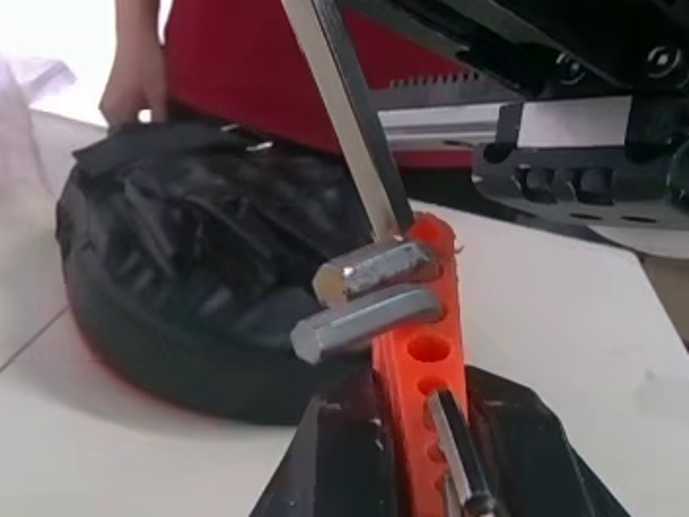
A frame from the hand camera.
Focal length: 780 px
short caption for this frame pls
Gripper holding an orange hex key holder
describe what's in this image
A black gripper holds an orange holder with metal hex keys in it over a white surface, with a round black bag and a person in red behind.
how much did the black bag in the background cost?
can't tell from the photo
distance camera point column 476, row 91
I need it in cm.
roughly 13 cm
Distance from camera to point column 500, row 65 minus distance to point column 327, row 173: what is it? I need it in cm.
roughly -33 cm
